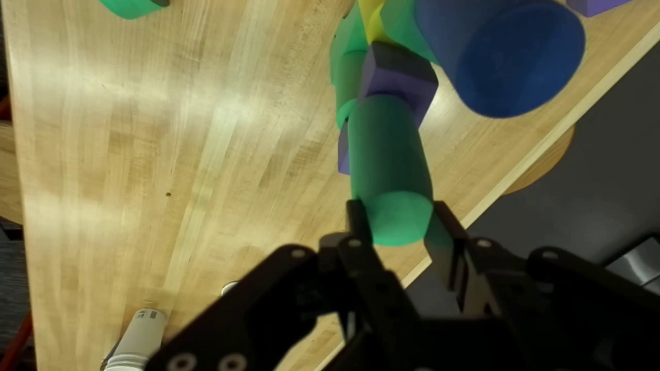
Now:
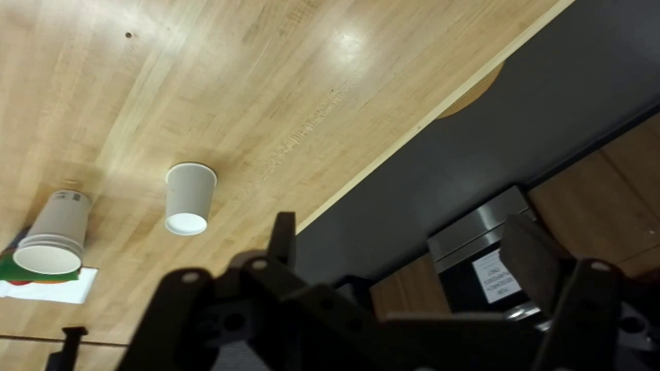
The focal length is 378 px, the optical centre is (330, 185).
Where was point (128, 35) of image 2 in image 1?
[168, 194]
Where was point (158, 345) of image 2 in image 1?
on the gripper
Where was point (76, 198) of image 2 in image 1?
[153, 315]
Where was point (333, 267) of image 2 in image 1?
hidden
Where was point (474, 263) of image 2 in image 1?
hidden
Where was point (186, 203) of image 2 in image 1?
hidden
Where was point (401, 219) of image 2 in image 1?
hidden
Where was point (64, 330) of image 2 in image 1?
out of view
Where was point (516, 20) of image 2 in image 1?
[533, 126]
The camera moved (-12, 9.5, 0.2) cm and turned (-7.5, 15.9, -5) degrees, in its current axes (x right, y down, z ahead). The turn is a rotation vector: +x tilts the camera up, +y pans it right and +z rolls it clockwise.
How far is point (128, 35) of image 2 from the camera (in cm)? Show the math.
Match in image 1: (168, 194)
Lens distortion: small
Without the rotation = (168, 194) rotated by (7.5, -15.9, 5) degrees = (23, 119)
Parallax in x = 23 − 128 = -105 px
Pixels from centre = 23 − 330 = -307 px
Depth = (focal length × move right − pixels from centre × move ahead) ÷ parallax = (378 × (-12) − (-307) × 0.2) ÷ (-105) = (-4536 − (-61.4)) ÷ (-105) = -4474.6 ÷ (-105) = 42.6 cm
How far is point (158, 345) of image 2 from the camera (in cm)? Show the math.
Match in image 1: it moves with the camera, so can't triangulate
Estimated depth ≈ 8.1 cm
